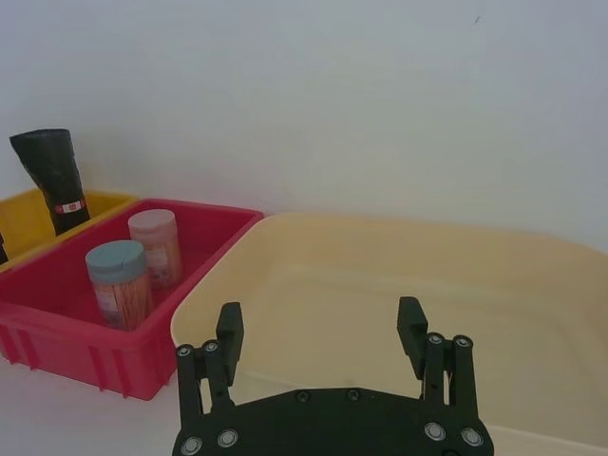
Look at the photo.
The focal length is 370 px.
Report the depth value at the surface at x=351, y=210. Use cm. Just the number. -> 44.1
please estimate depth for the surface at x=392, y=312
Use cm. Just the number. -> 39.4
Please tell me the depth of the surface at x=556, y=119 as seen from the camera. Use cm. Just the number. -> 33.4
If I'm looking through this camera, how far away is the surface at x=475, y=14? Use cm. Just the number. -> 32.9
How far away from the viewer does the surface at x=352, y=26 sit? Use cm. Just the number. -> 36.0
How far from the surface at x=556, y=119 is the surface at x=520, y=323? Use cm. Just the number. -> 19.1
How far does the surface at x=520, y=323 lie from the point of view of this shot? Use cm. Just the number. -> 35.0
